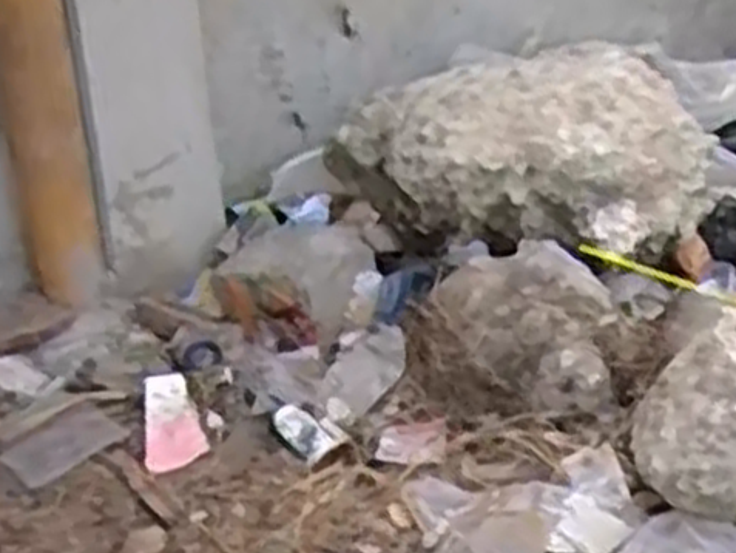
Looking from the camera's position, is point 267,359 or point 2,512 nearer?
point 2,512

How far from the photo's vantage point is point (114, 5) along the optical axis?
1.430 m

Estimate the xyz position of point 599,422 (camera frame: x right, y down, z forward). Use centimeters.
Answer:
(24.8, 15.7, 130.6)

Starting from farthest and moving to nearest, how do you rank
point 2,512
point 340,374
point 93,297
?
point 93,297
point 340,374
point 2,512

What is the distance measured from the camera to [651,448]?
46.97 inches

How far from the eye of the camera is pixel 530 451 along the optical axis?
1.257 meters

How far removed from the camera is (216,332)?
1517mm

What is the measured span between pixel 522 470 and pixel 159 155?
24.90 inches

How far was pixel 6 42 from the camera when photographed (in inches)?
53.55

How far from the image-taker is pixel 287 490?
128.3cm

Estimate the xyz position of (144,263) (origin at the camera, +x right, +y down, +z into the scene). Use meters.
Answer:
(-0.296, -0.017, 1.585)

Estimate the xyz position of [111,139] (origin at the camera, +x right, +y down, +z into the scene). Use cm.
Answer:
(-32.2, -17.2, 150.5)

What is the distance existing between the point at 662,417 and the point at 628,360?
10.0 centimetres

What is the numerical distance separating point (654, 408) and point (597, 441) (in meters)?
0.076

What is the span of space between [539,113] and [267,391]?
1.525 feet

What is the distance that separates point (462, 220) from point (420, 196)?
0.226 ft

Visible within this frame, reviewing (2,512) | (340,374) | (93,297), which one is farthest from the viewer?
(93,297)

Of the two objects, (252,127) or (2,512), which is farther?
(252,127)

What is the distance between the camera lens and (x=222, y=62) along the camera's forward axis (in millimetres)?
1548

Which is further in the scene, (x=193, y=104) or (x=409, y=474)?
(x=193, y=104)

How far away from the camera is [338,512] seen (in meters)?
1.245

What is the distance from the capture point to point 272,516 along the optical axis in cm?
124.8

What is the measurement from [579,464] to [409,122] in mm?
463
